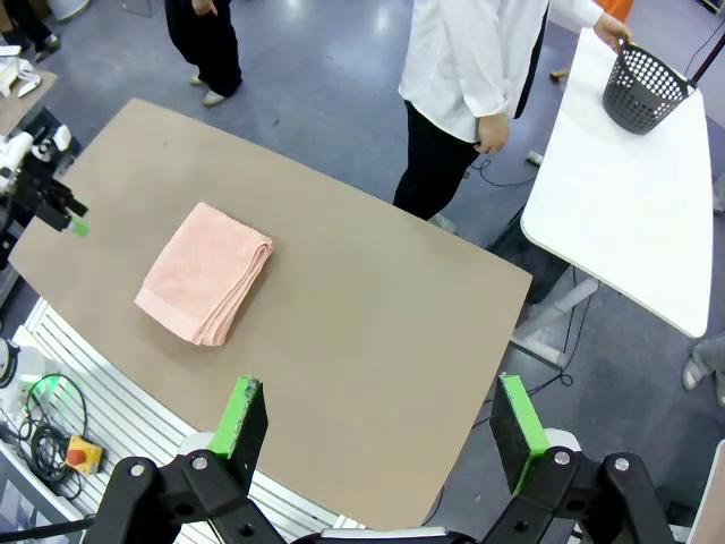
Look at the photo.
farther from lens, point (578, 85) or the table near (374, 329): point (578, 85)
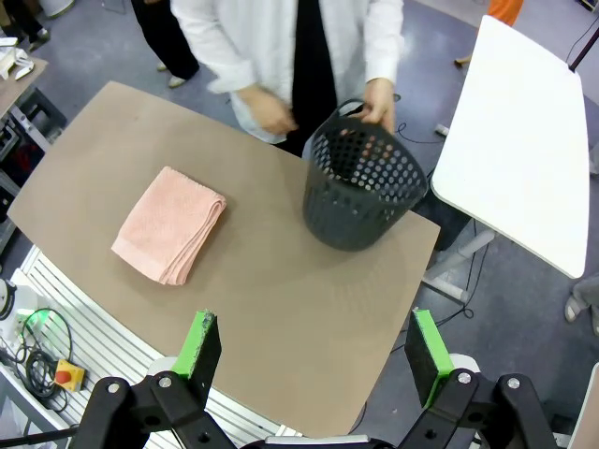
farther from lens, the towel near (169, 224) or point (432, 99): point (432, 99)
